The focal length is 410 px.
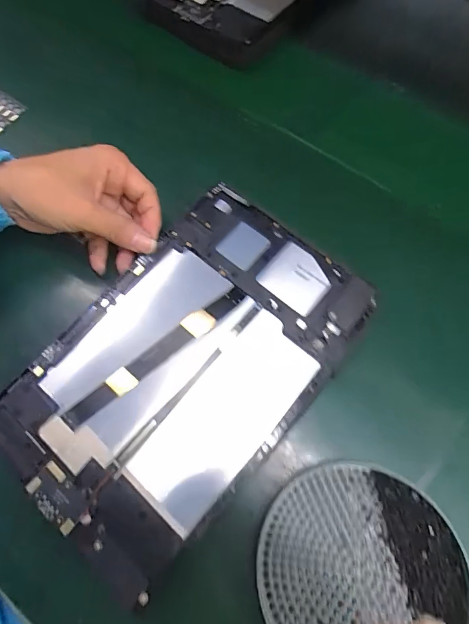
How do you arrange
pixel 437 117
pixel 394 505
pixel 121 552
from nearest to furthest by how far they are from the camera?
pixel 121 552 → pixel 394 505 → pixel 437 117

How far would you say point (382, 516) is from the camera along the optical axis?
0.262 m

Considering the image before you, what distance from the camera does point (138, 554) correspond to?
0.237 metres

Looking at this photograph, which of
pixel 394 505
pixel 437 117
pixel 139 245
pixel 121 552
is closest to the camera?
pixel 121 552

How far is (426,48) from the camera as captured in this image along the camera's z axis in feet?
1.360

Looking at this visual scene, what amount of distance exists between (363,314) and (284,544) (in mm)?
148

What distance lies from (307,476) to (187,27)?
413 mm

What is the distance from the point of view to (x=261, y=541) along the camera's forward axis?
25.8 centimetres

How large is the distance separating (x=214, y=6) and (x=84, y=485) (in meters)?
0.440

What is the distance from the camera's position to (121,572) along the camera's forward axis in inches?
9.23

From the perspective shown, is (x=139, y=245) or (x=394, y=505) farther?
(x=139, y=245)

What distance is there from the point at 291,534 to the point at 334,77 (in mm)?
406

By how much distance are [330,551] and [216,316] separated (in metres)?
0.155

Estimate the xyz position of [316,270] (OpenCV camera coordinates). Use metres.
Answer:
(0.057, -0.031, 0.292)

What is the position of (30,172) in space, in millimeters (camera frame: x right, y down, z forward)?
(-138, -95, 261)

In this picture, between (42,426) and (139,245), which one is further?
(139,245)

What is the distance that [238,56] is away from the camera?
37.7cm

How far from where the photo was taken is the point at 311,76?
1.319 feet

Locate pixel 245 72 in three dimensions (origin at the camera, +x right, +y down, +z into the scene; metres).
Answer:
(0.010, -0.240, 0.390)

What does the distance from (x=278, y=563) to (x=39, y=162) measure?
0.293 metres

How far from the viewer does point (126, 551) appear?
0.238 m

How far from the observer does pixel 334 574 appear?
255 millimetres

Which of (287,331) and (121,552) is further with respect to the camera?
(287,331)
